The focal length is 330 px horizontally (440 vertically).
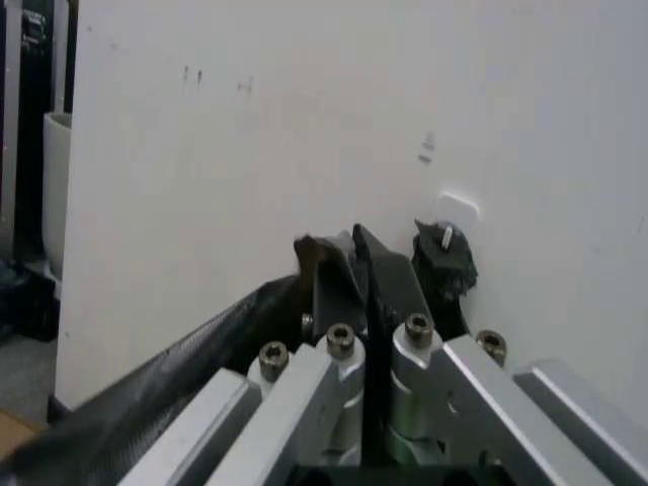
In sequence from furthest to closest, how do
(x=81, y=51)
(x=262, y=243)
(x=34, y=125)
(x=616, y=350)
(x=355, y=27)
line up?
(x=34, y=125), (x=81, y=51), (x=262, y=243), (x=355, y=27), (x=616, y=350)

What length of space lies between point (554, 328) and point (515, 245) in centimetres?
7.9

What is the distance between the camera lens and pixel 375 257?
0.118m

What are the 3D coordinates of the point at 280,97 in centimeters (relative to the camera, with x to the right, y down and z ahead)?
(-5.9, -16.1, 48.3)

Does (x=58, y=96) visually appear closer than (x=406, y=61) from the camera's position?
No

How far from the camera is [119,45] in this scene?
2.000ft

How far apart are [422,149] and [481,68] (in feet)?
0.299

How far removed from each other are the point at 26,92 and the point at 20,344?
579 mm

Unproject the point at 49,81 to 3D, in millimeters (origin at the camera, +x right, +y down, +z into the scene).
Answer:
(-917, -410, 1100)

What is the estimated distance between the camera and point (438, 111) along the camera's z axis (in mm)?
397

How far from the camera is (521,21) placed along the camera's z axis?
0.354 metres

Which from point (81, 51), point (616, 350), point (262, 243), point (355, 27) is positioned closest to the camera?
point (616, 350)

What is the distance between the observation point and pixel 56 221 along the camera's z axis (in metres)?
1.020

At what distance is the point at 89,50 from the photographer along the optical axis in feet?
2.113

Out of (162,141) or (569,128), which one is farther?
(162,141)

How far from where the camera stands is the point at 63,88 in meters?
1.153

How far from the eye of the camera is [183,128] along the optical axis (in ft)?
1.846

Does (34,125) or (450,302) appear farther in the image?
(34,125)

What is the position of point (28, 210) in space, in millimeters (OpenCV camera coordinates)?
(-940, -82, 1048)

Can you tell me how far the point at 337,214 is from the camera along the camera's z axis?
45.9 centimetres

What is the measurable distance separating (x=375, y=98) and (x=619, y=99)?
25.1 centimetres

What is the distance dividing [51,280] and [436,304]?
121.9 centimetres

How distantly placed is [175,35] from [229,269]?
1.019 ft
